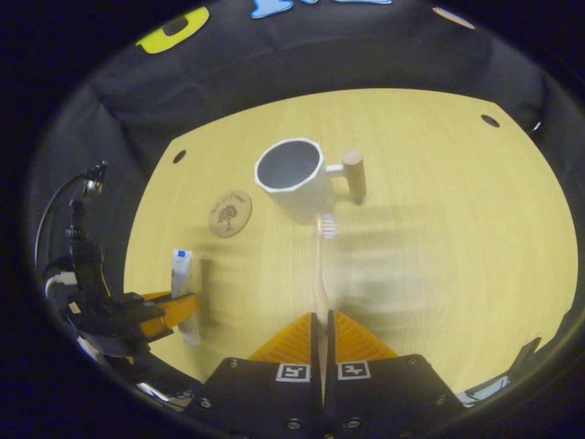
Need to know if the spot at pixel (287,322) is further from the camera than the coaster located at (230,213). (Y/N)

N.

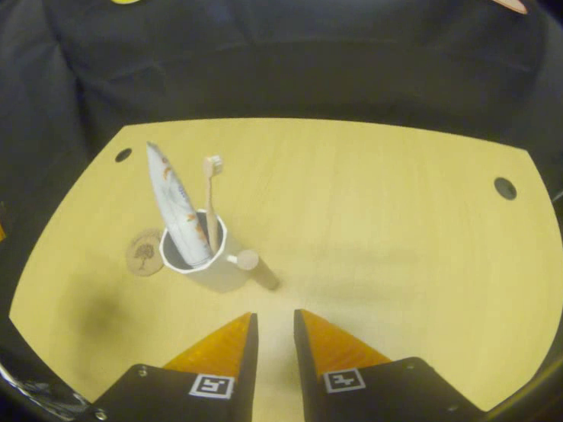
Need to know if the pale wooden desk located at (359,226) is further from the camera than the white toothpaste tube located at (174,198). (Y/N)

Y.

